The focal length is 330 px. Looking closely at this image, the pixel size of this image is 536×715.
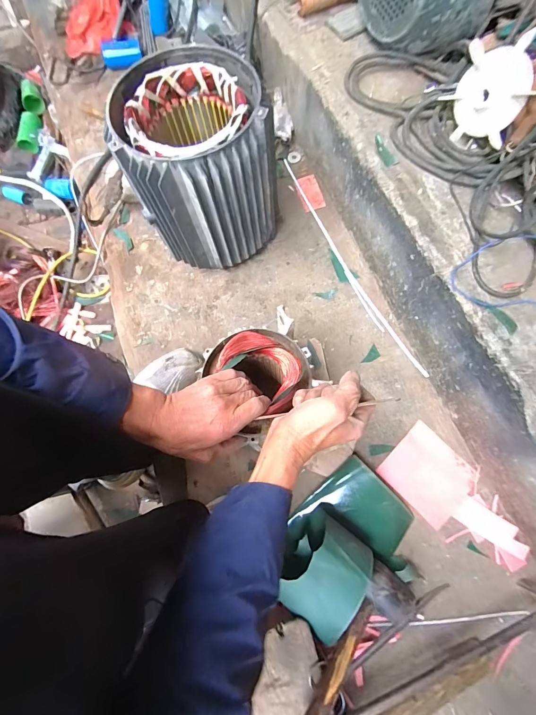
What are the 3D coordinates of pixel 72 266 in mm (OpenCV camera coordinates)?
(-538, -249, 907)

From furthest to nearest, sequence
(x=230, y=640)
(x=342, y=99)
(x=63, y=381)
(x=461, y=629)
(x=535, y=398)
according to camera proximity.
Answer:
1. (x=342, y=99)
2. (x=461, y=629)
3. (x=535, y=398)
4. (x=63, y=381)
5. (x=230, y=640)

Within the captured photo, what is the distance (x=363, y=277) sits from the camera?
681 millimetres

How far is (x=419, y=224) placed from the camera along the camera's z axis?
1.665ft

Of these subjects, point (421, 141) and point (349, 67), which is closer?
point (421, 141)

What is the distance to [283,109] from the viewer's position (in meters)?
0.757

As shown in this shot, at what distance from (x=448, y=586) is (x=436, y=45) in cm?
88.6

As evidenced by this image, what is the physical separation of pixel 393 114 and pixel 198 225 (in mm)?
390

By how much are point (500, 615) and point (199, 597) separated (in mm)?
513

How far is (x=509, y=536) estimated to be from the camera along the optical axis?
513mm

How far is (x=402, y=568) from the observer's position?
1.636ft

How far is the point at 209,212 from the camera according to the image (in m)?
0.536

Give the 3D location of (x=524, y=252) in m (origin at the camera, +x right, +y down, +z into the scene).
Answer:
(0.379, -0.154, 0.487)

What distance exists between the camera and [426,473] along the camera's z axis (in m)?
0.565

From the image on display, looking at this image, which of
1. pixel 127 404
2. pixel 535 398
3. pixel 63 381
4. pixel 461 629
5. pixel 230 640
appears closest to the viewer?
pixel 230 640

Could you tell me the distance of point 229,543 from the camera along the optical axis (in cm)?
29.1

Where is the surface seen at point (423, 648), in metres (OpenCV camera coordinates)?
(0.230, 0.429, 0.488)

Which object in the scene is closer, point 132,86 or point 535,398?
point 535,398

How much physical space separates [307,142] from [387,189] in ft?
1.038

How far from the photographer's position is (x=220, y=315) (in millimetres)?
671

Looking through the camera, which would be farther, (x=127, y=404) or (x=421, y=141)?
(x=421, y=141)

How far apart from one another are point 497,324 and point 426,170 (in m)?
0.277

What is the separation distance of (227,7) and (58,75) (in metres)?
0.507
